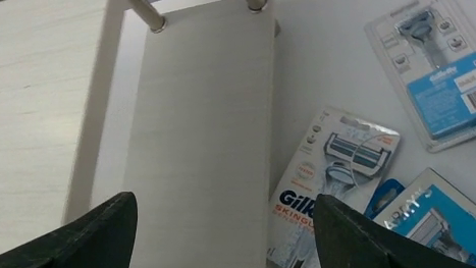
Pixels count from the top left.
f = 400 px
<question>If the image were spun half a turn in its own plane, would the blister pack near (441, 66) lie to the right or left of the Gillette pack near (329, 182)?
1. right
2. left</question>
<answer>2</answer>
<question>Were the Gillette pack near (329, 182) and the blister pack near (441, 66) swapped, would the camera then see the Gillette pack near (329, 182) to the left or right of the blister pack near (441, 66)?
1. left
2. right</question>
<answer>2</answer>
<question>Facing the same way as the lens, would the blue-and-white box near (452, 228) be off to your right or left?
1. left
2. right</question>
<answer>2</answer>
